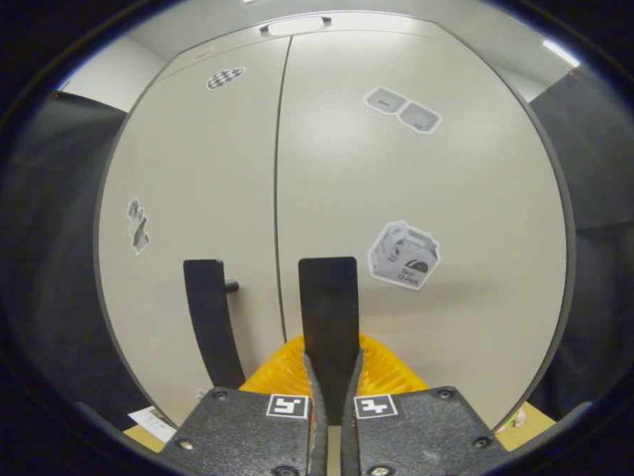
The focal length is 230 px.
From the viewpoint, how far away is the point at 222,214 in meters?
0.170

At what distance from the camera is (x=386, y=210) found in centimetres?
15.1

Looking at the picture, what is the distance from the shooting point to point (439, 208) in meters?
0.145

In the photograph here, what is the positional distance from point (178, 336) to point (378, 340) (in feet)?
0.609

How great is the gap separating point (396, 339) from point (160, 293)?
0.707 ft

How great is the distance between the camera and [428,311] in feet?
0.461

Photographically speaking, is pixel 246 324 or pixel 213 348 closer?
pixel 213 348

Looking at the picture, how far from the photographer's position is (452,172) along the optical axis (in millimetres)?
145

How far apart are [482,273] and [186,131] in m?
0.313

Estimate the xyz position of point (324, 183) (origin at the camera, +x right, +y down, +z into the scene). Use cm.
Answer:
(0.5, -4.5, 15.9)

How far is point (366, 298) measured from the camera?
14.7 centimetres

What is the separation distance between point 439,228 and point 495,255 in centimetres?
5.7

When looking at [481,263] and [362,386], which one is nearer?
[362,386]

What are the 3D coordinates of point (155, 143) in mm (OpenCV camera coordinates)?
(-187, -125, 188)

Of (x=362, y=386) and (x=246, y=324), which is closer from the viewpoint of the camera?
(x=362, y=386)

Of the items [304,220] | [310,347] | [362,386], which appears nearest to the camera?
[362,386]

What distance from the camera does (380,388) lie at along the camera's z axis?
7.3 centimetres

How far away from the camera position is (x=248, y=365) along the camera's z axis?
0.157 m

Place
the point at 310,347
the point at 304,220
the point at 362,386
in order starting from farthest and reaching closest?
the point at 304,220, the point at 310,347, the point at 362,386

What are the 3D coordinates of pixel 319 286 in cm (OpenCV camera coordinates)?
(0.1, 2.9, 11.5)

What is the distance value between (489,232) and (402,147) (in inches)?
3.98

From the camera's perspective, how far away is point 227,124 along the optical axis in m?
0.179

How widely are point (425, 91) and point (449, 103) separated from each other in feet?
0.087
